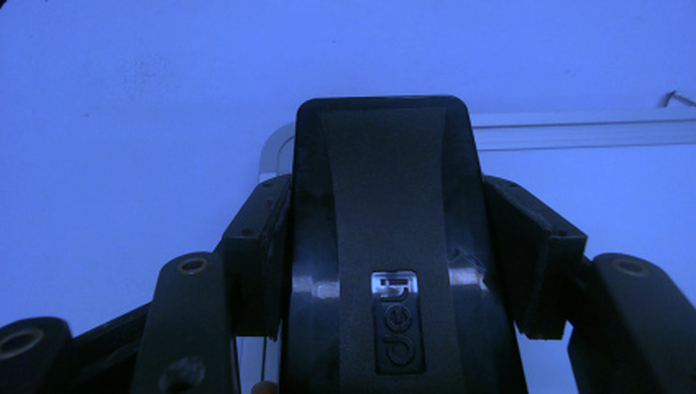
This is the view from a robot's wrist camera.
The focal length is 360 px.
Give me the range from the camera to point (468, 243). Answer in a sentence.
Measured from the camera, point (468, 243) is 8 cm away.

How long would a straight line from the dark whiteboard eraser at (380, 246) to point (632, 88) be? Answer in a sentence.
Measured in 3D, the distance from the dark whiteboard eraser at (380, 246) to point (632, 88) is 16 cm.

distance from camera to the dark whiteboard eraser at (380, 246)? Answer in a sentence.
The distance between the lens and the dark whiteboard eraser at (380, 246) is 8 cm.

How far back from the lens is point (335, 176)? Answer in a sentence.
The distance from the camera to point (335, 176) is 9 cm.

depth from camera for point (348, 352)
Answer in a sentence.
The camera is separated from point (348, 352) by 7 cm.

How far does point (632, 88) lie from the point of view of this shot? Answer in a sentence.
The z-distance from the camera to point (632, 88) is 16 cm.

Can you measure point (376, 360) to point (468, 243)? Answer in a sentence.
Taking depth into account, point (376, 360) and point (468, 243) are 3 cm apart.

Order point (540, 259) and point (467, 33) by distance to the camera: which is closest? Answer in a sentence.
Looking at point (540, 259) and point (467, 33), the camera sits closer to point (540, 259).

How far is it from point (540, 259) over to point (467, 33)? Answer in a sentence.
Point (467, 33) lies at a distance from point (540, 259) of about 15 cm.

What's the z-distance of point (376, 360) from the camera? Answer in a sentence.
In camera coordinates, point (376, 360) has a depth of 7 cm.

